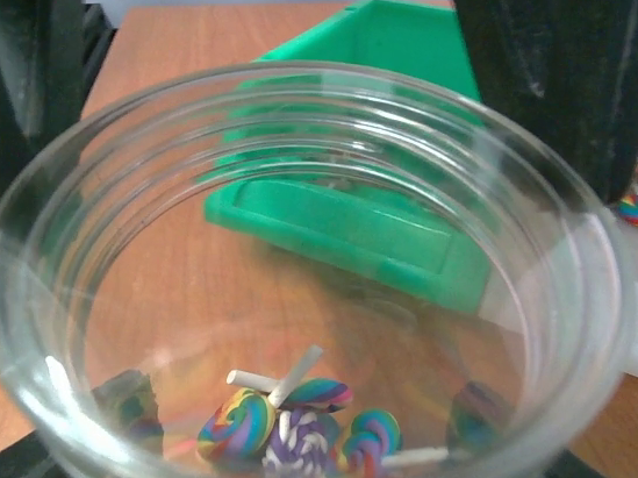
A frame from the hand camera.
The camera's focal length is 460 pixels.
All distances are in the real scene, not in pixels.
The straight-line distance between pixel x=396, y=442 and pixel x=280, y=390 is 32mm.
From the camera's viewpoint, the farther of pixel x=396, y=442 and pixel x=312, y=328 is pixel x=312, y=328.
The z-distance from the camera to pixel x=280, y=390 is 118mm.
